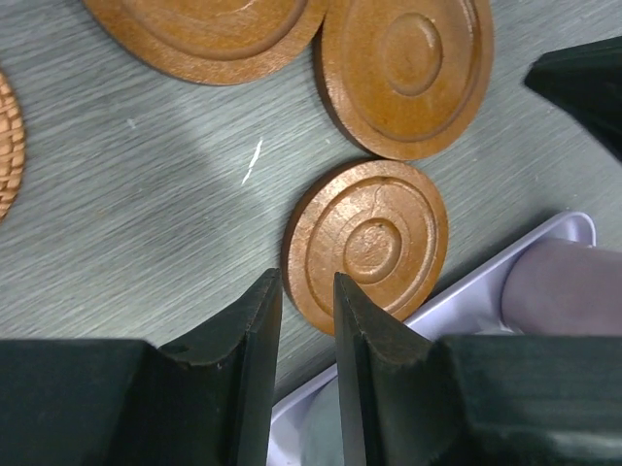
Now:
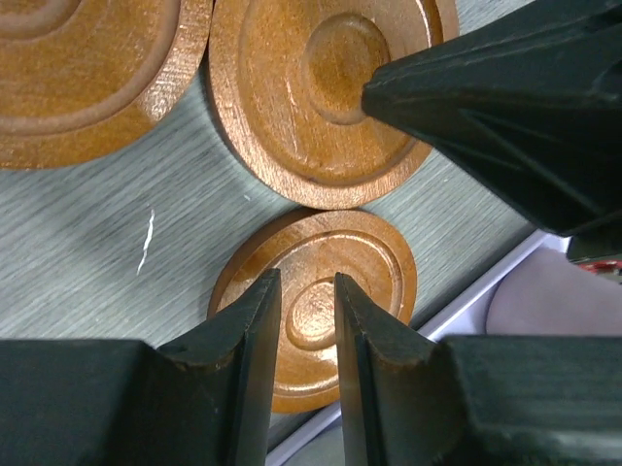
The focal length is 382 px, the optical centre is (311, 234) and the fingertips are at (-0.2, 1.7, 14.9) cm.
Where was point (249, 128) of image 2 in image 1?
[342, 82]
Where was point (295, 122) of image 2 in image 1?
[372, 86]
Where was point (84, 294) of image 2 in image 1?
[203, 193]
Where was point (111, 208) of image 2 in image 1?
[234, 129]
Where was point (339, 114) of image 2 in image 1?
[402, 87]
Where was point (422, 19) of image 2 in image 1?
[467, 26]
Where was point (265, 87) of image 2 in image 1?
[355, 56]
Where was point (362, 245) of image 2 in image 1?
[408, 195]
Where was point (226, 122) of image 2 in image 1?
[327, 74]
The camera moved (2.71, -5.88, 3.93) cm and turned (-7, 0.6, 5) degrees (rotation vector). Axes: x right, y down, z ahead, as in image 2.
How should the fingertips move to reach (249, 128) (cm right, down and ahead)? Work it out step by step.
Match in image 1: (342, 82)
Lens distortion: small
With the camera's turn undone = (342, 82) rotated by (7, -0.6, -5) degrees = (323, 23)
Parallax in y = 23 − 128 = -105 px
Pixels from centre = 23 − 234 = -211 px
Depth = (focal length × move down − pixels from centre × move ahead) / parallax = (382 × (-5.88) − (-211) × 3.93) / (-105) = (-2246.16 − (-829.23)) / (-105) = -1416.93 / (-105) = 13.5 cm
Right of the camera = (x − centre x) × depth / focal length = (249 − 311) × 13.5 / 382 = -2.2 cm
Down from the camera = (y − centre y) × depth / focal length = (128 − 234) × 13.5 / 382 = -3.7 cm
Offset = (right, down, depth) − fingertips = (-2.2, -3.7, 13.5) − (-0.2, 1.7, 14.9) = (-2.0, -5.4, -1.4) cm
If I closed now, would that point be between the fingertips? no
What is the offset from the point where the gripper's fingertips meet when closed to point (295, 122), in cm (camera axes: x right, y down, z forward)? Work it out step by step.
Match in image 1: (372, 86)
Lens distortion: small
With the camera's turn undone = (372, 86) rotated by (7, -0.6, -5) degrees = (355, 25)
Parallax in y = 25 − 122 = -97 px
Pixels from centre = 25 − 234 = -209 px
Depth = (focal length × move down − pixels from centre × move ahead) / parallax = (382 × (-5.88) − (-209) × 3.93) / (-97) = (-2246.16 − (-821.37)) / (-97) = -1424.79 / (-97) = 14.7 cm
Right of the camera = (x − centre x) × depth / focal length = (295 − 311) × 14.7 / 382 = -0.6 cm
Down from the camera = (y − centre y) × depth / focal length = (122 − 234) × 14.7 / 382 = -4.3 cm
Offset = (right, down, depth) − fingertips = (-0.6, -4.3, 14.7) − (-0.2, 1.7, 14.9) = (-0.4, -6.0, -0.2) cm
If I closed now, would that point be between the fingertips? no
